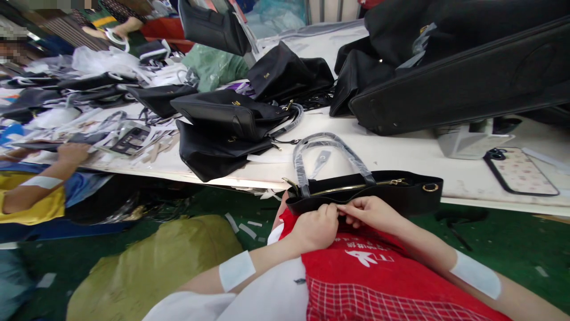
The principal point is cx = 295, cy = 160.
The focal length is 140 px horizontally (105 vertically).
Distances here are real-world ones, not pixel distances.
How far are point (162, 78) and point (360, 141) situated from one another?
148.3 cm

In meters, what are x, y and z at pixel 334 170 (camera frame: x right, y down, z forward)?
(0.113, 0.039, 0.405)

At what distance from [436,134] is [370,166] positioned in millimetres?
246

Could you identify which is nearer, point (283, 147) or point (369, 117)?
point (369, 117)

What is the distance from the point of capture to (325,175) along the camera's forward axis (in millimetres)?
396

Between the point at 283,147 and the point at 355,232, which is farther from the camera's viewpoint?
the point at 283,147

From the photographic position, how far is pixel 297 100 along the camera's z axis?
0.640 meters

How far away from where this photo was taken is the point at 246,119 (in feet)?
1.349

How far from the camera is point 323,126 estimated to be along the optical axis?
1.678 feet

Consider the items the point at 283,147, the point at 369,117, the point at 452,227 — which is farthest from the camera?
the point at 452,227

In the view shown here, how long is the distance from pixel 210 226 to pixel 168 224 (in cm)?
23.0

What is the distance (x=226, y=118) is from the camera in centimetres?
42.3

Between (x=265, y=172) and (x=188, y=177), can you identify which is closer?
(x=265, y=172)

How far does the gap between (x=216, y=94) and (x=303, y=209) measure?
2.017 feet

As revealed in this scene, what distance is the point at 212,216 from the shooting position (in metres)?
1.002

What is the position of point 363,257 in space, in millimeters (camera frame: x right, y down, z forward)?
(105, 197, 214)

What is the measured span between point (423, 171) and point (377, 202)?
0.712 feet

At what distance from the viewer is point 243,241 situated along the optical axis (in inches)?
39.00

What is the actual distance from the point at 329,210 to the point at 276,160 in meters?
0.262

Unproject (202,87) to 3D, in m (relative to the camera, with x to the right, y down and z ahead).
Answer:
(-0.540, -0.560, 0.810)

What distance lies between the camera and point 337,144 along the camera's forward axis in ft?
1.399

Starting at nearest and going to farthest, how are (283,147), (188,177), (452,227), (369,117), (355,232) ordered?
(355,232)
(369,117)
(283,147)
(188,177)
(452,227)

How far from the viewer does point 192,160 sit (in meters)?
0.349
